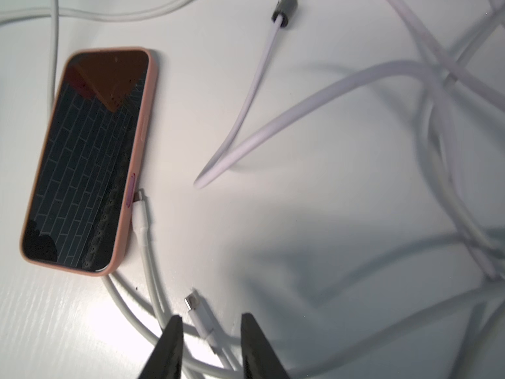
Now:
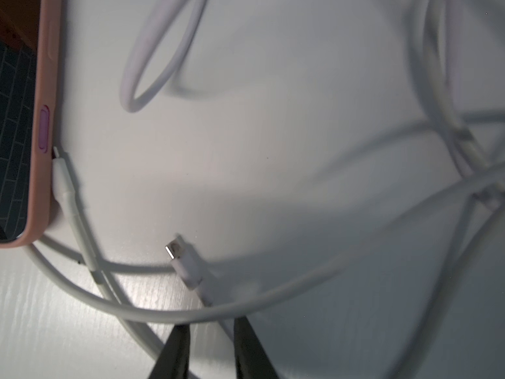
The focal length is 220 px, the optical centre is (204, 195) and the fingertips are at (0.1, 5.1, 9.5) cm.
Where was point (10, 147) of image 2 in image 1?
[94, 184]
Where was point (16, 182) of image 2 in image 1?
[106, 222]
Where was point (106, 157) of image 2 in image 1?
[175, 205]
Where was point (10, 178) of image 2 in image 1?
[103, 218]
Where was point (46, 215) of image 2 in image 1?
[123, 251]
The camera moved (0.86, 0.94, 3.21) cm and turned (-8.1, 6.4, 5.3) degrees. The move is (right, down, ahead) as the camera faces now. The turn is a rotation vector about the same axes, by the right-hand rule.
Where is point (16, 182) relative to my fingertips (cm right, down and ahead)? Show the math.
In image 1: (106, 222)
Lens distortion: small
With the camera's turn undone = (106, 222) rotated by (8.1, -6.4, -5.3) degrees = (78, 202)
Parallax in x = 78 - 16 = 62 px
Pixels from centre = 78 - 204 = -126 px
Depth = (focal length * move right - pixels from centre * move ahead) / parallax = (220 * 0.86 - (-126) * 3.21) / 62 = (189.2 - (-404.46)) / 62 = 593.66 / 62 = 9.6 cm
Right of the camera = (x - centre x) * depth / focal length = (16 - 204) * 9.6 / 220 = -8.2 cm
Down from the camera = (y - centre y) * depth / focal length = (182 - 195) * 9.6 / 220 = -0.6 cm
Offset = (right, down, depth) - fingertips = (-8.2, -0.6, 9.6) - (0.1, 5.1, 9.5) = (-8.3, -5.7, 0.1) cm
If I closed now, would that point be between the fingertips? no
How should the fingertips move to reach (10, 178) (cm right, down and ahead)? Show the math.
In image 1: (103, 218)
Lens distortion: small
With the camera's turn undone = (103, 218) rotated by (8.1, -6.4, -5.3) degrees = (74, 198)
Parallax in x = 74 - 10 = 64 px
Pixels from centre = 74 - 204 = -130 px
Depth = (focal length * move right - pixels from centre * move ahead) / parallax = (220 * 0.86 - (-130) * 3.21) / 64 = (189.2 - (-417.3)) / 64 = 606.5 / 64 = 9.5 cm
Right of the camera = (x - centre x) * depth / focal length = (10 - 204) * 9.5 / 220 = -8.4 cm
Down from the camera = (y - centre y) * depth / focal length = (178 - 195) * 9.5 / 220 = -0.7 cm
Offset = (right, down, depth) - fingertips = (-8.4, -0.7, 9.5) - (0.1, 5.1, 9.5) = (-8.5, -5.8, 0.0) cm
If I closed now, would that point be between the fingertips? no
